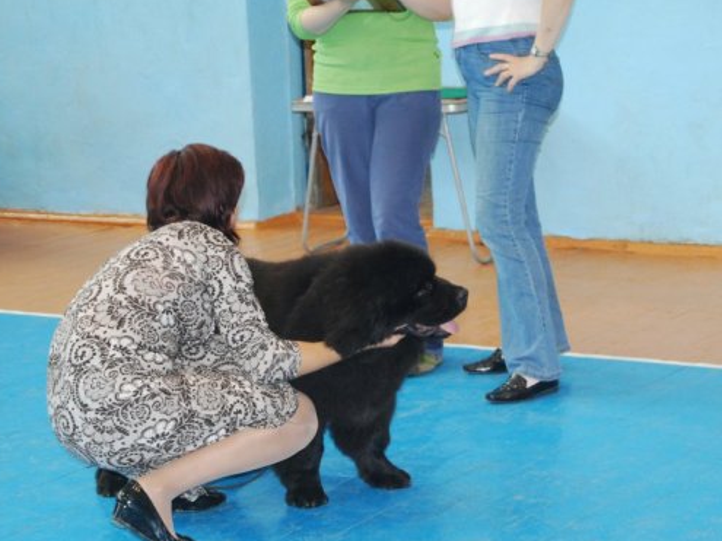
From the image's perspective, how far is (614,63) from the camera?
613 cm

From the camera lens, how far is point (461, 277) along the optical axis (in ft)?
18.9

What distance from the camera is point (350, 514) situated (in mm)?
3042

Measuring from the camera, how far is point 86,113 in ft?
25.3

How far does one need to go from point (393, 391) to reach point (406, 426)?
2.16ft

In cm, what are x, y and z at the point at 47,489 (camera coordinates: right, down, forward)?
(-82, 58, 328)

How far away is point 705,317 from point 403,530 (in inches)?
92.4

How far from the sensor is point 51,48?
7723mm

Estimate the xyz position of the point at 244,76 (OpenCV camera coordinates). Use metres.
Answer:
(-0.67, -1.12, 7.18)

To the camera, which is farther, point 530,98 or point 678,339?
point 678,339

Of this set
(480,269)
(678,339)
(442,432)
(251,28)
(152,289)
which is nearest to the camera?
(152,289)

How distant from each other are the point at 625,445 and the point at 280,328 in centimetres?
109

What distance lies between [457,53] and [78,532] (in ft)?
6.07

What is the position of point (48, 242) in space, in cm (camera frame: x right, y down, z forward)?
(-176, -16, 706)

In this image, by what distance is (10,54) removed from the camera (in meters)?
7.84

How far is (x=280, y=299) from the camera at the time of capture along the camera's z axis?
9.91 feet

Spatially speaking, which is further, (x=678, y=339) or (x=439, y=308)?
(x=678, y=339)

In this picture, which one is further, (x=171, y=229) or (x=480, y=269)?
(x=480, y=269)

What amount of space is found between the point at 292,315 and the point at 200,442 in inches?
14.9

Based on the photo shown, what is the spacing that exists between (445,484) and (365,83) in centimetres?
146

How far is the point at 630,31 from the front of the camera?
6.05 metres

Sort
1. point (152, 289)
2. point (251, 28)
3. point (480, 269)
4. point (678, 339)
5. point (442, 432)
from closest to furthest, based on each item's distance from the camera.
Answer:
point (152, 289), point (442, 432), point (678, 339), point (480, 269), point (251, 28)

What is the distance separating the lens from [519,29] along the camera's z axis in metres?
3.68
